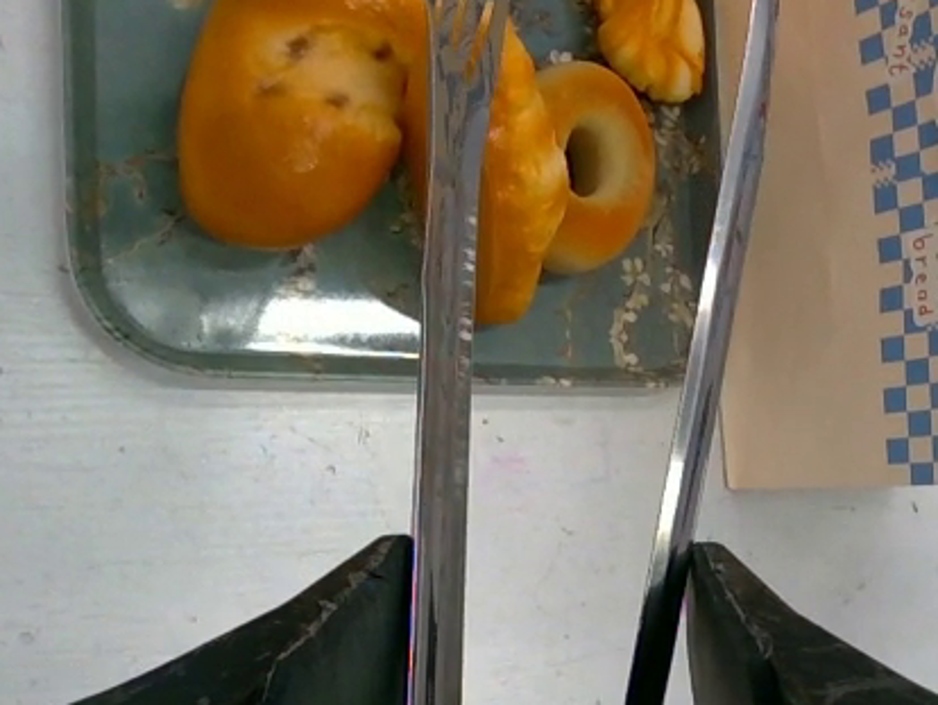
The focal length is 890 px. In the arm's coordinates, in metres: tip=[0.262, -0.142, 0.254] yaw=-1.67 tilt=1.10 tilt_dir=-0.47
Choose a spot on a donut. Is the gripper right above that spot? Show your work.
Donut: pixel (601, 123)
Going straight down, the gripper lands at: (211, 551)
Error right in the image ≈ 0.149 m
Error up in the image ≈ 0.194 m
Image right, in the arm's axes = (cos(yaw), sin(yaw)) = (cos(-1.67), sin(-1.67)) = (-0.099, -0.995)
Image up, in the arm's axes = (-sin(yaw), cos(yaw)) = (0.995, -0.099)
Move = error right × image right + error up × image up = 0.149 × (-0.099, -0.995) + 0.194 × (0.995, -0.099) = (0.178, -0.167) m
Target = tip + move = (0.262, -0.142) + (0.178, -0.167) = (0.440, -0.309) m
Distance to move = √(0.178² + (-0.167)²) = 0.244 m
Lined up (within 0.02 m)? 0.244 ≥ 0.02, so no
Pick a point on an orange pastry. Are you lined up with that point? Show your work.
Orange pastry: pixel (651, 30)
Going straight down, the gripper lands at: (211, 551)
Error right in the image ≈ 0.183 m
Error up in the image ≈ 0.254 m
Image right, in the arm's axes = (cos(yaw), sin(yaw)) = (cos(-1.67), sin(-1.67)) = (-0.099, -0.995)
Image up, in the arm's axes = (-sin(yaw), cos(yaw)) = (0.995, -0.099)
Move = error right × image right + error up × image up = 0.183 × (-0.099, -0.995) + 0.254 × (0.995, -0.099) = (0.235, -0.207) m
Target = tip + move = (0.262, -0.142) + (0.235, -0.207) = (0.497, -0.349) m
Distance to move = √(0.235² + (-0.207)²) = 0.313 m
Lined up (within 0.02 m)? 0.313 ≥ 0.02, so no
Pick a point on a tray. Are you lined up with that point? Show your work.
Tray: pixel (193, 302)
Going straight down, the gripper lands at: (211, 551)
Error right in the image ≈ -0.012 m
Error up in the image ≈ 0.095 m
Image right, in the arm's axes = (cos(yaw), sin(yaw)) = (cos(-1.67), sin(-1.67)) = (-0.099, -0.995)
Image up, in the arm's axes = (-sin(yaw), cos(yaw)) = (0.995, -0.099)
Move = error right × image right + error up × image up = -0.012 × (-0.099, -0.995) + 0.095 × (0.995, -0.099) = (0.096, 0.003) m
Target = tip + move = (0.262, -0.142) + (0.096, 0.003) = (0.358, -0.139) m
Distance to move = √(0.096² + 0.003²) = 0.096 m
Lined up (within 0.02 m)? 0.096 ≥ 0.02, so no
